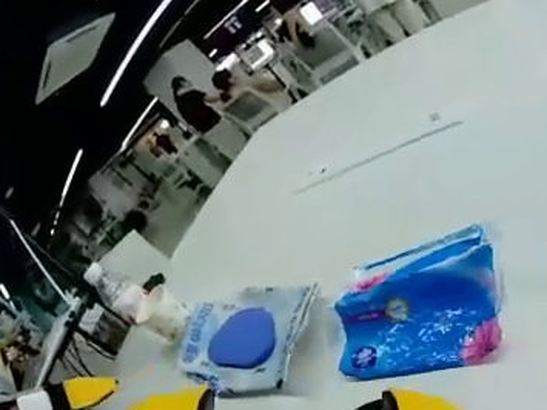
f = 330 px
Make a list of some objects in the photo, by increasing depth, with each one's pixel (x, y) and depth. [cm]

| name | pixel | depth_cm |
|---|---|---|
| blue tissue packet | [432, 305] | 21.5 |
| blue tissue packet | [244, 342] | 33.6 |
| clear plastic bottle | [120, 295] | 42.3 |
| white chair | [332, 54] | 230.8 |
| white chair | [250, 110] | 274.5 |
| white chair | [227, 137] | 346.1 |
| white chair | [197, 157] | 410.7 |

